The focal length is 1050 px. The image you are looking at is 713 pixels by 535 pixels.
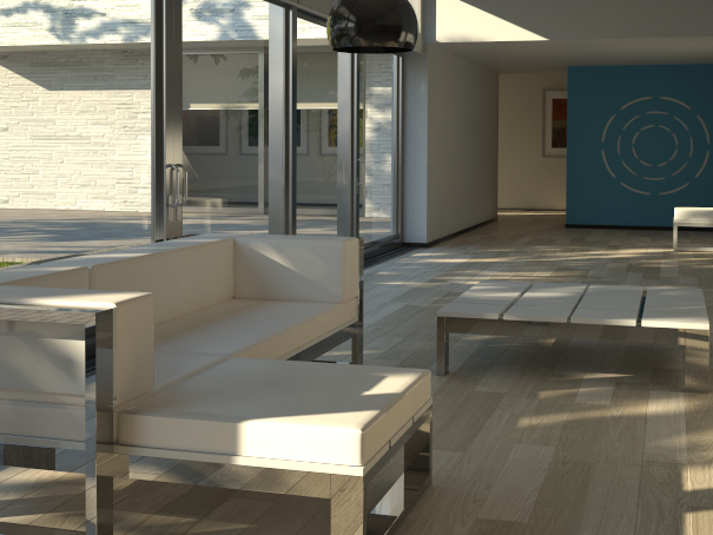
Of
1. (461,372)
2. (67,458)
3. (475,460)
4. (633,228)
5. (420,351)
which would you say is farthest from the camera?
(633,228)

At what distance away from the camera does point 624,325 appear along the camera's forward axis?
184 inches

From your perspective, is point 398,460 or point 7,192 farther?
point 7,192

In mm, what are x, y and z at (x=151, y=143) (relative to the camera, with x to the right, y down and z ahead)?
(-1085, -659, 5524)

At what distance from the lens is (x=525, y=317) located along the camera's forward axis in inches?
189

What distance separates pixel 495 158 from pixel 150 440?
42.8 feet

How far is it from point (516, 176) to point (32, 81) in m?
14.3

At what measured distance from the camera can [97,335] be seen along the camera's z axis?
2.71m

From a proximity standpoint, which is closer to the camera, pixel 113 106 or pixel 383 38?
pixel 383 38

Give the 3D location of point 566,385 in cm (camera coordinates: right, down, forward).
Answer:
(95, 53, 475)

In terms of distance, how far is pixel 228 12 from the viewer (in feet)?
20.9

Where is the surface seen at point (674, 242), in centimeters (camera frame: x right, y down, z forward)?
(336, -27, 1097)

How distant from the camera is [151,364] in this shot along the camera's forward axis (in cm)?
301

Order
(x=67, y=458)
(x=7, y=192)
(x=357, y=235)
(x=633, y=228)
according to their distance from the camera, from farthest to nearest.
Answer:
(x=633, y=228) > (x=357, y=235) > (x=7, y=192) > (x=67, y=458)

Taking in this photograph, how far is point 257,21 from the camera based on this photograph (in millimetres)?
6826

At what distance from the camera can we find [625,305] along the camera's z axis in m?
5.10

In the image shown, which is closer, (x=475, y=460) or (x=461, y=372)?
(x=475, y=460)

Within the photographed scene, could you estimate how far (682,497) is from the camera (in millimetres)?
3250

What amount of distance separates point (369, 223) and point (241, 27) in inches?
153

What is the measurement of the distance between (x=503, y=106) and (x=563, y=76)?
116 centimetres

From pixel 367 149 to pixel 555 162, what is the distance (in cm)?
858

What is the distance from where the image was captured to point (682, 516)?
10.1 ft

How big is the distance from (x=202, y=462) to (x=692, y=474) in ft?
5.51
